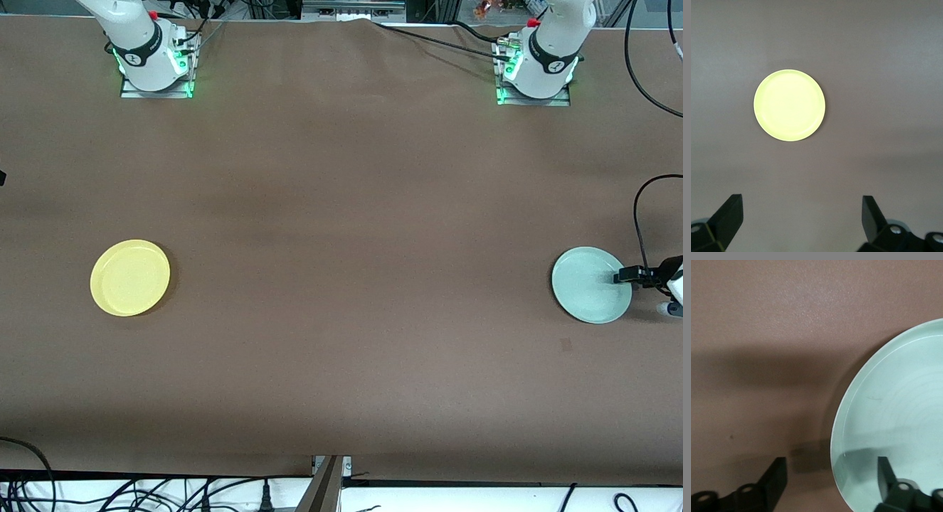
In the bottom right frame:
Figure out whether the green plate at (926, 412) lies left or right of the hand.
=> Right.
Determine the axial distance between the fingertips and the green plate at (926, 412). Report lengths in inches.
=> 0.2 in.
